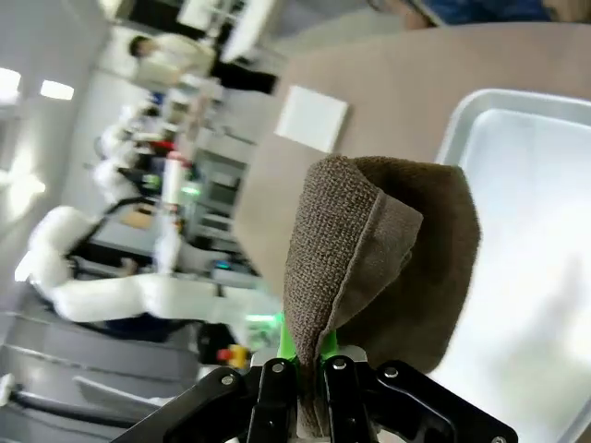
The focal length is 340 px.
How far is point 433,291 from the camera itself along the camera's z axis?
0.144 meters

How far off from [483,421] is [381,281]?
60 mm

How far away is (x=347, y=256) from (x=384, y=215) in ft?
0.059

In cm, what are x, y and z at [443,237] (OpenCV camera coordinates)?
(6.8, 0.2, 13.7)

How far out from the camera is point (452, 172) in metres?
0.128

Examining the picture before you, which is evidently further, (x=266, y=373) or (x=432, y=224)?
(x=432, y=224)

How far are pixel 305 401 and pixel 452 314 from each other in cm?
8.6

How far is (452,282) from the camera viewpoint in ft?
0.473

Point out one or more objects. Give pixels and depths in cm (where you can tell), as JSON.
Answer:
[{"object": "tray", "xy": [517, 184]}, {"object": "cloth", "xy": [379, 249], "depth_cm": 11.0}]

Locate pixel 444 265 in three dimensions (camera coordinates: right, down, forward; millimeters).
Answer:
(71, 15, 141)

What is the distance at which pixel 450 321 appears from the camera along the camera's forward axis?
0.494 feet

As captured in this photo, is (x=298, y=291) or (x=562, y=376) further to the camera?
(x=562, y=376)

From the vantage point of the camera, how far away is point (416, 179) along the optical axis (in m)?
0.126

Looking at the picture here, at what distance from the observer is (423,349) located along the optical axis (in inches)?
5.96

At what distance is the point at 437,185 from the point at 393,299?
0.053 m

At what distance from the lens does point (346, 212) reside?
0.353ft

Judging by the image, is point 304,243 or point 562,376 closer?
point 304,243

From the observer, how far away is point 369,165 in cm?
12.2
